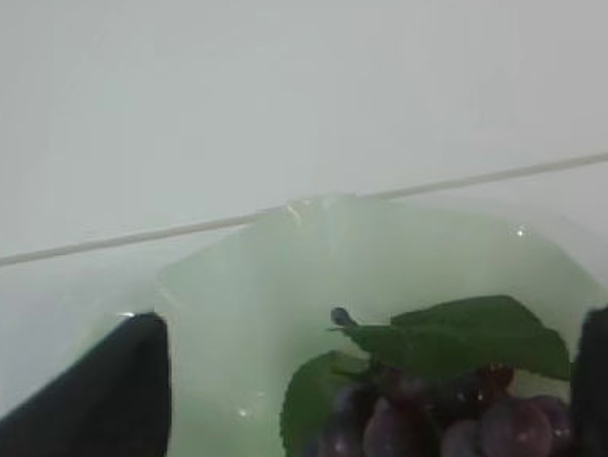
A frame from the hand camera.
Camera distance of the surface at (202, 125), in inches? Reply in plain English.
Along the camera's viewing axis, the surface at (202, 125) is 15.2 inches out.
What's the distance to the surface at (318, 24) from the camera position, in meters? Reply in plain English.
The depth of the surface at (318, 24) is 0.415 meters.
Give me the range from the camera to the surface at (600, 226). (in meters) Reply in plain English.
The estimated depth of the surface at (600, 226) from the camera is 0.326 meters.
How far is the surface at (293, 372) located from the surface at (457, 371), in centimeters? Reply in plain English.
The straight-line distance between the surface at (293, 372) and the surface at (457, 371) is 8.1 centimeters.
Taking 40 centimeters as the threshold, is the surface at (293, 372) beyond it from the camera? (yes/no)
no
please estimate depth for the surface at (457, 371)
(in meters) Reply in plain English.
The camera sees the surface at (457, 371) at a depth of 0.229 meters.
